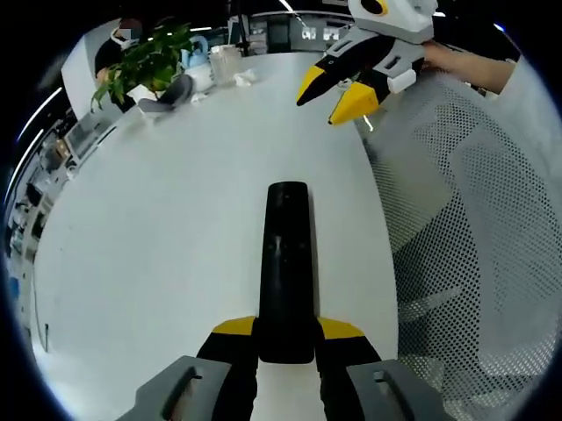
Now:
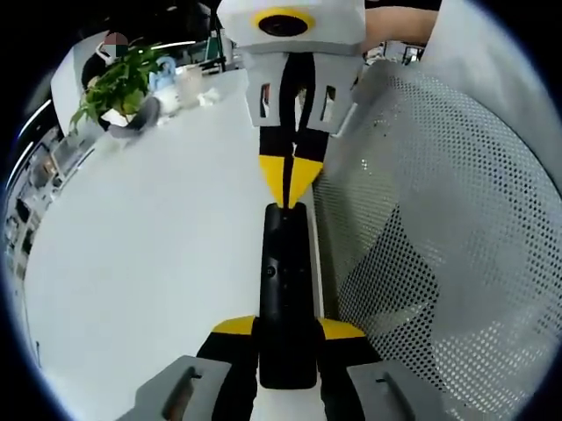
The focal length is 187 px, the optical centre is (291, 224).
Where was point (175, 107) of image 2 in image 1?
[209, 85]
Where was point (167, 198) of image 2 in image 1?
[223, 167]
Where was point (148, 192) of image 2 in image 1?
[198, 161]
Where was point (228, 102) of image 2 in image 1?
[267, 84]
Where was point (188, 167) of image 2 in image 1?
[241, 140]
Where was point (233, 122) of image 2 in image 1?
[278, 102]
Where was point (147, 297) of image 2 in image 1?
[208, 266]
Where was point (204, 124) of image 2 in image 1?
[247, 102]
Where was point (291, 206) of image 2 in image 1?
moved
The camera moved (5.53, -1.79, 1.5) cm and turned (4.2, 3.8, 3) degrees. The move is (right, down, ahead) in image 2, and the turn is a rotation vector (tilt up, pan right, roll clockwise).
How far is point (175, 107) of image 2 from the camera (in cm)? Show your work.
Same point in image 1: (209, 85)
Lens distortion: too large to triangulate
Depth ≈ 39.1 cm
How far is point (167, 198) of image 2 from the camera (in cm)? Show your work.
Same point in image 1: (223, 167)
Lens distortion: too large to triangulate
Depth ≈ 19.7 cm
